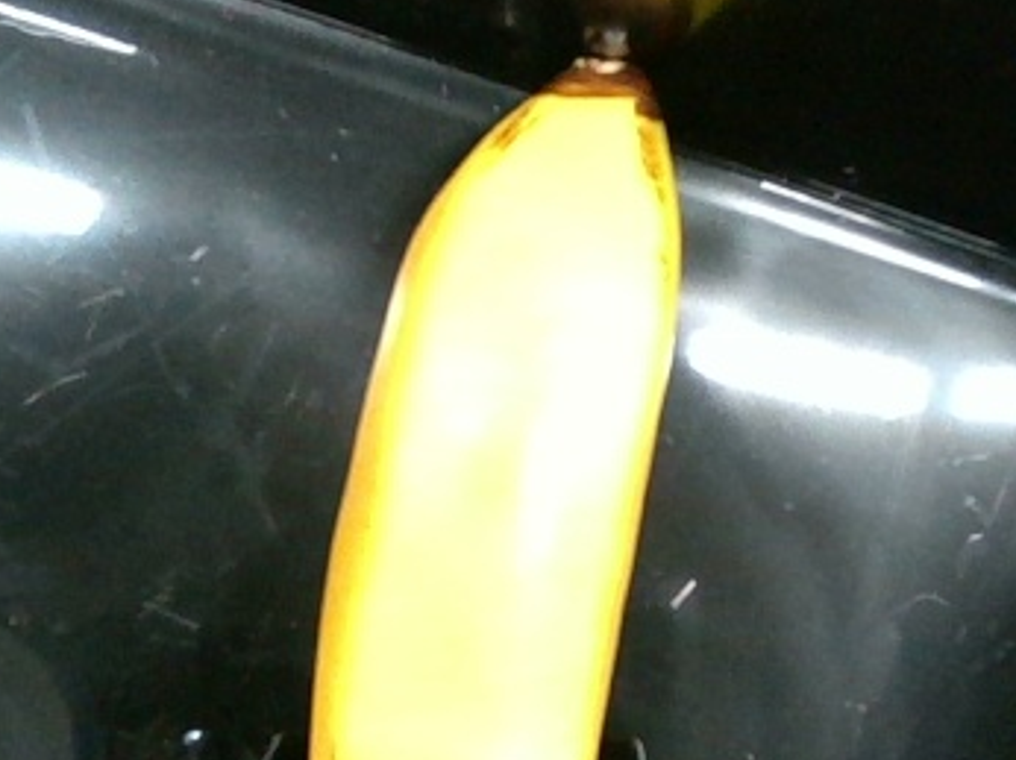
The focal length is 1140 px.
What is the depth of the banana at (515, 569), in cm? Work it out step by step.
True size ≈ 3.5 cm
Edge pixels: (332, 545), (626, 584)
Size in pixels = √((626 - 332)² + (584 - 545)²) = 297 px
Distance = focal length × true size / size in pixels = 1140 × 3.5 / 297 = 13.4 cm
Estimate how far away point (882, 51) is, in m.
0.119
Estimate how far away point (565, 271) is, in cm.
12.3
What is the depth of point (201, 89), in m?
0.164
